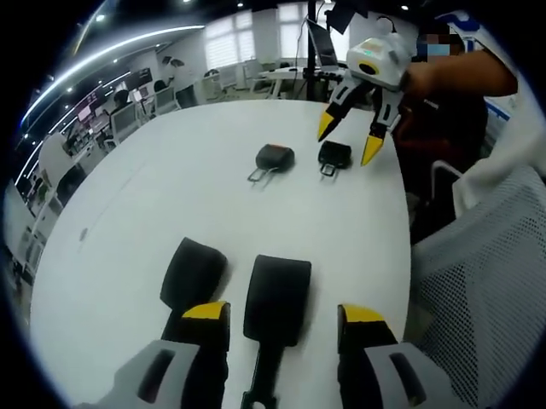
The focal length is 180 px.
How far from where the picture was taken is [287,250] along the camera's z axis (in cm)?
19.0

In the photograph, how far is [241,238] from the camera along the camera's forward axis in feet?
0.66

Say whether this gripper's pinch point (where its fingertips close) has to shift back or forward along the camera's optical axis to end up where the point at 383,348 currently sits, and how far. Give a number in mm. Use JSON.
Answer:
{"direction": "back", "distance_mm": 67}

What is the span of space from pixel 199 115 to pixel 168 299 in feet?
2.04

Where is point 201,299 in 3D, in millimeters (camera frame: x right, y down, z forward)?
(-74, 78, 146)

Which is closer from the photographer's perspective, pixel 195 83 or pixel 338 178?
pixel 338 178

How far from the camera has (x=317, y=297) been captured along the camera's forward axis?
0.512 feet

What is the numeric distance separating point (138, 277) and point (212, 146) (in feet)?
0.94

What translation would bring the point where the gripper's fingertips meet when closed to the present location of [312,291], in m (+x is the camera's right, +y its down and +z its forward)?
(0.027, 0.013, 0.045)

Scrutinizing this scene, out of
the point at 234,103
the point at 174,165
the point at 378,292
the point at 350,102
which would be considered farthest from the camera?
the point at 234,103

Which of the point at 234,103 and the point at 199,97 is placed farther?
the point at 199,97

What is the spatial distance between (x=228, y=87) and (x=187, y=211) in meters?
4.11

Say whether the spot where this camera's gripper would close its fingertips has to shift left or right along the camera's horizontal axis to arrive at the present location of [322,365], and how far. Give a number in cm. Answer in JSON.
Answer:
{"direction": "right", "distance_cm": 3.3}

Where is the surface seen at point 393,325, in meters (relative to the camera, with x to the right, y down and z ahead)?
(0.111, 0.107, 0.127)

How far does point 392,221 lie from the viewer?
20.4 cm

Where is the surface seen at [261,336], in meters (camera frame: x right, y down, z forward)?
(-0.015, 0.095, 0.120)

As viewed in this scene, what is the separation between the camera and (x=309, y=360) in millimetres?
119

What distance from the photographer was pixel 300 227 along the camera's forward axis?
207mm

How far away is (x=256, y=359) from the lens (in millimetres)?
122

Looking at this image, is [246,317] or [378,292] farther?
[378,292]

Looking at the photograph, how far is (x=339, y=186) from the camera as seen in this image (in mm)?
246

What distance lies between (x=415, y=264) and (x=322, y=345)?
0.15m

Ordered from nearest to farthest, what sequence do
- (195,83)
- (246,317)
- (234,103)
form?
1. (246,317)
2. (234,103)
3. (195,83)

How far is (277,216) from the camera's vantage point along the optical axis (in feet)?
0.72

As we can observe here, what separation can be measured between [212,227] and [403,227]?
0.24m

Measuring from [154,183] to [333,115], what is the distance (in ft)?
1.11

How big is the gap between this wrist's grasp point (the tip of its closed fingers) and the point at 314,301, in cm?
5.2
